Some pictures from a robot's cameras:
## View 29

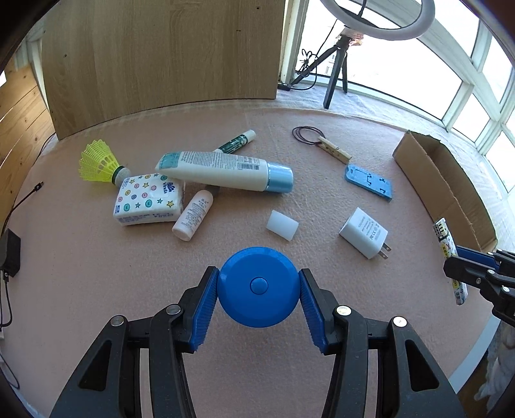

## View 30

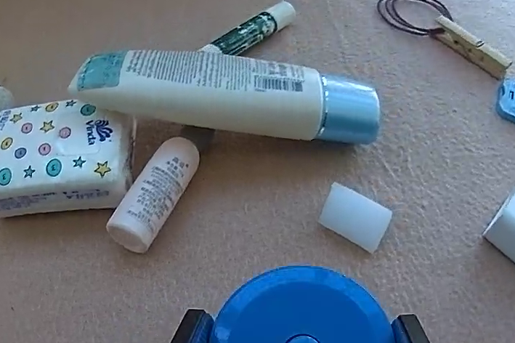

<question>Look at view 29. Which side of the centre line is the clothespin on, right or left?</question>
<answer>right</answer>
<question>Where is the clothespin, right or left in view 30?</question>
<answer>right</answer>
